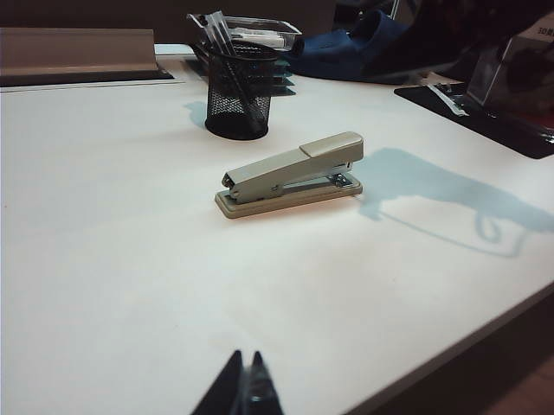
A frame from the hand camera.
<question>Point <389, 268> and point <472, 113>: which of them is farther from the lens? Return JSON.</question>
<answer>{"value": "point <472, 113>"}</answer>
<question>what's the gap in depth from point <297, 348> to point <209, 118>
(in m) Return JSON.</question>
<answer>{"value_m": 0.243}</answer>
<question>depth of point <225, 100>
(in m) Return JSON.</question>
<answer>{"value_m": 0.471}</answer>
<question>Give the depth of point <381, 99> relative to the camera. (in m) Return JSON.</question>
<answer>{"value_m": 0.695}</answer>
